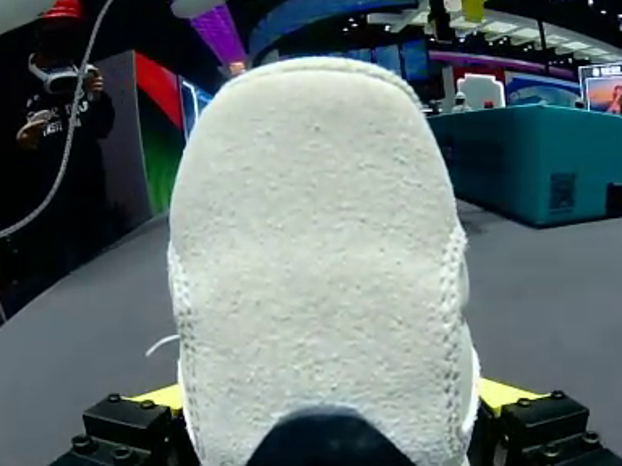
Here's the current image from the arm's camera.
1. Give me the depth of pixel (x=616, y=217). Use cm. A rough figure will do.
Roughly 33 cm.
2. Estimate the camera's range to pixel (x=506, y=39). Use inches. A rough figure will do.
Roughly 235 in.
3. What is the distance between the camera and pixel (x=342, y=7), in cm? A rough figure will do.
Roughly 601 cm.
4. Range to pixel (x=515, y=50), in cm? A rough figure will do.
Roughly 598 cm.
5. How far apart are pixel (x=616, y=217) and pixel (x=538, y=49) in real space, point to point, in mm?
Roughly 8568 mm.
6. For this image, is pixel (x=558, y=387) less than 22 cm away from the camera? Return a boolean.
True
